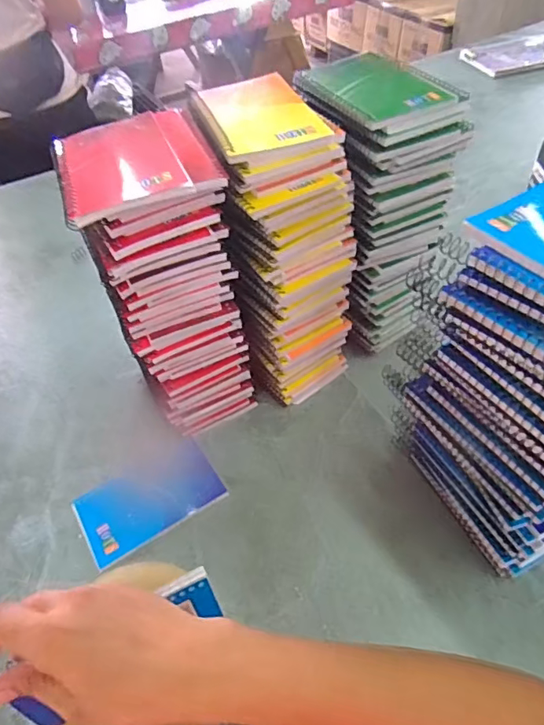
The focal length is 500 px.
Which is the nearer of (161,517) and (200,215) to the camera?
(200,215)

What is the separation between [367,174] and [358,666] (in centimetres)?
35.6

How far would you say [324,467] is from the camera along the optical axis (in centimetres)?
50.5

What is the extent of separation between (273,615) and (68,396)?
0.342 metres

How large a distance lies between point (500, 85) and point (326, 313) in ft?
3.237

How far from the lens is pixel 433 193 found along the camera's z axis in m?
0.469

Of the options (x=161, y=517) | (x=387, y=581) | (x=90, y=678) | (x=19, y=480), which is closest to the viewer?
(x=90, y=678)

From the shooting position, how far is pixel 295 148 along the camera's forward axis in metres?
0.372

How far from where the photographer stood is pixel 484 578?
416mm

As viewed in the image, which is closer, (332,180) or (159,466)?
(332,180)

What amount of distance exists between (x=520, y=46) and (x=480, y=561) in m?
1.319

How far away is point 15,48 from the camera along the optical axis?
145.1cm

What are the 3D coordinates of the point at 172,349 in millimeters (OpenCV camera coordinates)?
(-90, -12, 453)

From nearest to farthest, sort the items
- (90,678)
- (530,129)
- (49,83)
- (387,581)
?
(90,678) < (387,581) < (530,129) < (49,83)

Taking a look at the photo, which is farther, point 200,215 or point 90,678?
point 200,215

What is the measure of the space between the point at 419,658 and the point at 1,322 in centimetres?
66.3

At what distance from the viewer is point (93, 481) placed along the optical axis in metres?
0.514

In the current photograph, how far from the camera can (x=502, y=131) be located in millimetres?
1044

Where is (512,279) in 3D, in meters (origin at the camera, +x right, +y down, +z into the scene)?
(0.128, -0.044, 0.266)

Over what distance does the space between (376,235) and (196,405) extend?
0.795 ft

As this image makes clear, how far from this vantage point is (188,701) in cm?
24.3

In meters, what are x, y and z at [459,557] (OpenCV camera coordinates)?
(0.160, 0.166, 0.429)

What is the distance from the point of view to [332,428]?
0.533 meters
